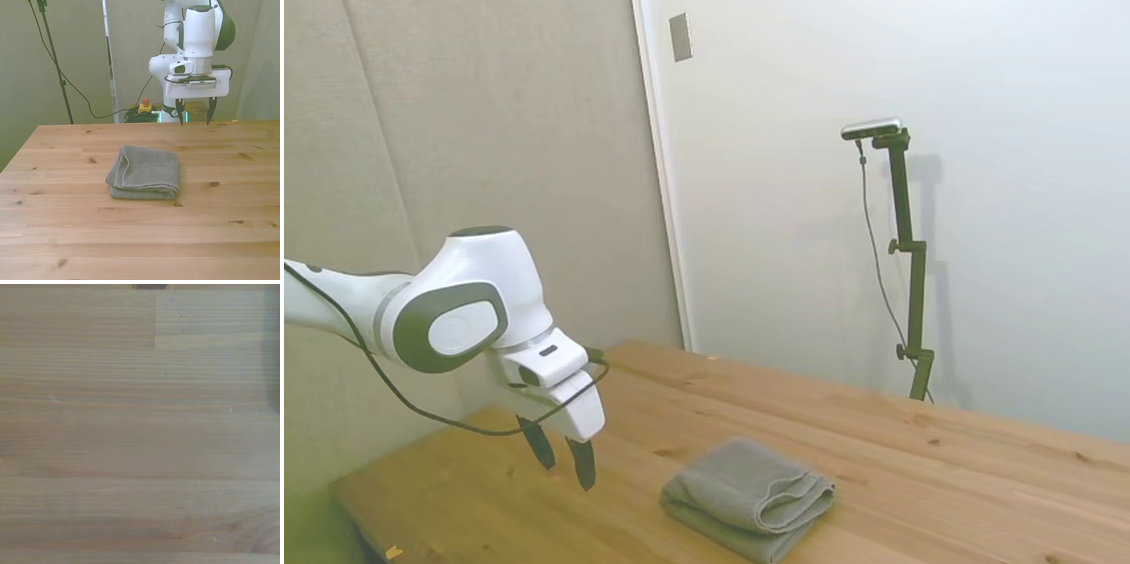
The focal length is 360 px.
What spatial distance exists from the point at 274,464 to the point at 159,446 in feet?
0.264

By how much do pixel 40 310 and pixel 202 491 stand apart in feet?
0.572

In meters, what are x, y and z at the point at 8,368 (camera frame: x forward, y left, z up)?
(0.263, 0.093, 0.039)

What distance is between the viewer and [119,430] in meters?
0.252

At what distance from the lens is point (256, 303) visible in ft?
0.852

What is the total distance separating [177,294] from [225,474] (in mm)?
136

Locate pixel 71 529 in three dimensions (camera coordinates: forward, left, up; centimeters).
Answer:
(24.5, 4.6, -7.2)

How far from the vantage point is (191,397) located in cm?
25.3

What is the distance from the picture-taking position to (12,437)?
25.6 cm

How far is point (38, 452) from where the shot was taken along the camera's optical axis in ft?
0.832

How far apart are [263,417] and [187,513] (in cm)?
8.5

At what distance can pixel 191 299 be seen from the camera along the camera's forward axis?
0.263 metres

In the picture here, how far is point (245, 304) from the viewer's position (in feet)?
0.853

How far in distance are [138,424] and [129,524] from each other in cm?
6.8

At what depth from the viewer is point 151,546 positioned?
0.241m

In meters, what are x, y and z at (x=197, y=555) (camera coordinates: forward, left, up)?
(0.238, -0.039, -0.087)

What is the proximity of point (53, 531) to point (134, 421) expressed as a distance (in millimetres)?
92

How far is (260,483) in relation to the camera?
24.2 cm
